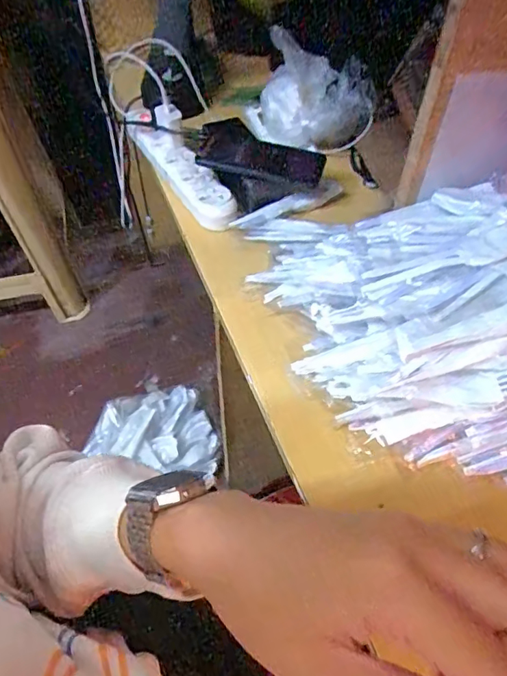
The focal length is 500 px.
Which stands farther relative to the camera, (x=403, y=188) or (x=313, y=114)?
(x=313, y=114)

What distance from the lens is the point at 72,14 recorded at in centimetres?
85.5

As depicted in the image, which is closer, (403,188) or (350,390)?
(350,390)

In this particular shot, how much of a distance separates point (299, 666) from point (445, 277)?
379 millimetres

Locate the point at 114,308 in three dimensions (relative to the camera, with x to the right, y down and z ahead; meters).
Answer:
(-0.370, -0.079, 1.331)

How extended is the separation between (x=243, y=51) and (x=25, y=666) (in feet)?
3.182

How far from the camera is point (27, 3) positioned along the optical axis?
2.679ft

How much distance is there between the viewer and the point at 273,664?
0.164 metres

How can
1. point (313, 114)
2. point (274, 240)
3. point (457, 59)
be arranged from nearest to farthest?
point (457, 59) → point (274, 240) → point (313, 114)

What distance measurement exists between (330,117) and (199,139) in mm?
185

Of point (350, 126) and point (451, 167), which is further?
point (350, 126)

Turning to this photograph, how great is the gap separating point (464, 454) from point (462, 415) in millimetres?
37

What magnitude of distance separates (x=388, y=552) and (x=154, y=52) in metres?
0.817

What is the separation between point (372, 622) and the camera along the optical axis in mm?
158

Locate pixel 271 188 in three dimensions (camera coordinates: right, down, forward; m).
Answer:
(0.023, -0.190, 0.642)

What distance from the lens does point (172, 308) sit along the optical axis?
4.286 ft

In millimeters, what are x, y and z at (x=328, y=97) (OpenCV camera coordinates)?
(103, -329, 690)

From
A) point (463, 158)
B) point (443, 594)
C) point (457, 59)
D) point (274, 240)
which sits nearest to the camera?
point (443, 594)

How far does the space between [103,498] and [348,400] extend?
24.7 centimetres

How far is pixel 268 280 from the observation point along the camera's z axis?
565mm

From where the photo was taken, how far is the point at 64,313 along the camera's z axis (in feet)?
4.208

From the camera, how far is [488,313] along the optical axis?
0.425 meters

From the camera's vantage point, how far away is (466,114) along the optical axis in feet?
1.538
